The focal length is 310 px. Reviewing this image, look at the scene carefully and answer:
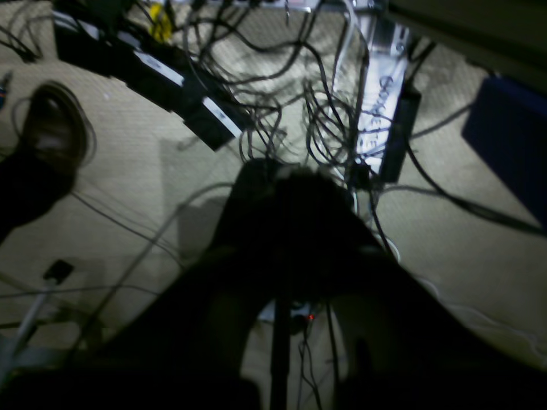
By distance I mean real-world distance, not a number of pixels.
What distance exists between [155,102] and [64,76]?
0.213 metres

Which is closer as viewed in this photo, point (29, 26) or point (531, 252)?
point (29, 26)

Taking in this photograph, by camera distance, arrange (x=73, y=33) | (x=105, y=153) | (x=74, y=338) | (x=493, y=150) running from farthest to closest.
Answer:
1. (x=74, y=338)
2. (x=105, y=153)
3. (x=73, y=33)
4. (x=493, y=150)

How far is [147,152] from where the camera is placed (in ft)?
2.370

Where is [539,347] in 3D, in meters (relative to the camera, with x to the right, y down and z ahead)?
(0.954, 0.512, 1.005)

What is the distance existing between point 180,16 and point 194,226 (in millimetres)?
475

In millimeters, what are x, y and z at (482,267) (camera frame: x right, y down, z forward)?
(620, 187, 854)

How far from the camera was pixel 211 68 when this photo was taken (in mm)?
601

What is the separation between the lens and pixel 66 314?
1127 mm

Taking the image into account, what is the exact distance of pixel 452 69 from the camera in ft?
1.841

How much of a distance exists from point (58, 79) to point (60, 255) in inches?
21.31

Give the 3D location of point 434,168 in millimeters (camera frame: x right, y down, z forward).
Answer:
(373, -85, 683)

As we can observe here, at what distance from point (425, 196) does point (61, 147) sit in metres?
0.849

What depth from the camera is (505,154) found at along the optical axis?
0.146 m

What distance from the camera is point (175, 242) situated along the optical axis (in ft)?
2.860

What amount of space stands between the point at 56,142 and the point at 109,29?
0.302 m

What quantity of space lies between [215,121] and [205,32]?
154 millimetres

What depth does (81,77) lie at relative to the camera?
647 mm

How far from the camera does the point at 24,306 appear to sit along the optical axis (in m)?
1.131

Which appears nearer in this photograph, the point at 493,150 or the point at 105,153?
the point at 493,150

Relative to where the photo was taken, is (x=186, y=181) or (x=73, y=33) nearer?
(x=73, y=33)

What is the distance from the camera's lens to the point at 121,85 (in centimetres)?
64.3

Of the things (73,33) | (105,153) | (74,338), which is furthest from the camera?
(74,338)
